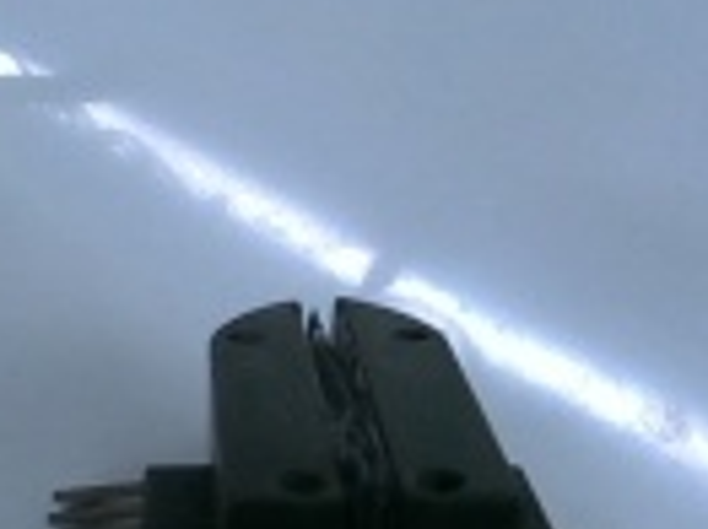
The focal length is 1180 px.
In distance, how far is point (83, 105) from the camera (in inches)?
6.34

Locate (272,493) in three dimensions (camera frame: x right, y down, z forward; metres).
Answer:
(-0.006, 0.016, 0.081)

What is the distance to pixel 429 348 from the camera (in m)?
0.111

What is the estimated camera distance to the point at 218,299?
6.15 inches

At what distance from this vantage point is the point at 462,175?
159mm

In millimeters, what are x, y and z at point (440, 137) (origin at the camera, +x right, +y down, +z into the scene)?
(11, -17, 160)

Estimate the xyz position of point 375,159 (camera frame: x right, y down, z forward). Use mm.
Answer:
(2, -14, 160)

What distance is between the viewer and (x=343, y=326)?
0.124 meters

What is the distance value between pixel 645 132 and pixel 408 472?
89mm

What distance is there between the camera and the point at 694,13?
0.533 feet

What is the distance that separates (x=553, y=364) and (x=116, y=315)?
5.8 cm

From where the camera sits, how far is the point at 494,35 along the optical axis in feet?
0.534

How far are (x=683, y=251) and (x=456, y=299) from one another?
0.097 ft

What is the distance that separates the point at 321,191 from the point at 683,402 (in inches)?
2.11

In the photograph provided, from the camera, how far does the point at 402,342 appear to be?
0.369 feet

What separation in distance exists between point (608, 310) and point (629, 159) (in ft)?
0.066

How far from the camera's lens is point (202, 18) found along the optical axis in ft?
0.536
